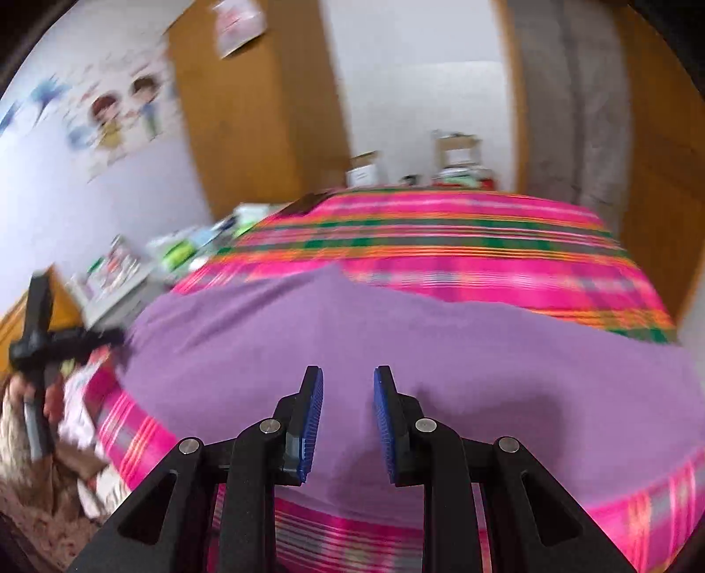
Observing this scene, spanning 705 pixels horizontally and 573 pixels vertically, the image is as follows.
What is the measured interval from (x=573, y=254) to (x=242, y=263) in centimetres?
53.6

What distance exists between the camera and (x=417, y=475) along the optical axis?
6.6 centimetres

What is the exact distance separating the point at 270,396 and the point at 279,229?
388mm

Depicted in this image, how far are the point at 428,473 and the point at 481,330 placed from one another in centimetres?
17.1

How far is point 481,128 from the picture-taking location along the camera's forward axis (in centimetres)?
108.9

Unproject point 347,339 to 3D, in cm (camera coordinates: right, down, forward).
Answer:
(-0.3, 3.2, 23.4)

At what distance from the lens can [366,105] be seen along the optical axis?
4.187 ft

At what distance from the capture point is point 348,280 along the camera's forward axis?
29.5cm

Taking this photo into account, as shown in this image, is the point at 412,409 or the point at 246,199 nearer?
the point at 412,409

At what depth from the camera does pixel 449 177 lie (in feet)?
3.802

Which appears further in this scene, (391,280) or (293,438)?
(391,280)

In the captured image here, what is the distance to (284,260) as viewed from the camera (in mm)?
409

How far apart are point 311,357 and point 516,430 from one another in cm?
17.2

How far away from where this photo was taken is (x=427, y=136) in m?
1.259

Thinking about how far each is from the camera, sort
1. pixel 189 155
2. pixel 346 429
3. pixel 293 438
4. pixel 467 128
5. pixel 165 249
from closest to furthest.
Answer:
pixel 293 438
pixel 346 429
pixel 165 249
pixel 467 128
pixel 189 155

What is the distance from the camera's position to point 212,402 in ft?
0.680

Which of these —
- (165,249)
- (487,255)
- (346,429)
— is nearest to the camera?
(346,429)

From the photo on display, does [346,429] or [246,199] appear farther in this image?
[246,199]

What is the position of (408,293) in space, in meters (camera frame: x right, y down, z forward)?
(0.055, -0.009, 0.262)

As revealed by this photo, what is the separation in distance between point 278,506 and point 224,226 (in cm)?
111.2

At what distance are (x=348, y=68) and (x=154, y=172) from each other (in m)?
1.286

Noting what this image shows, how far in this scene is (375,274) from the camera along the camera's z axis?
1.100 ft

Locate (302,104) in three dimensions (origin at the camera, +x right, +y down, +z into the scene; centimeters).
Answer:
(-23.3, -94.4, 103.7)
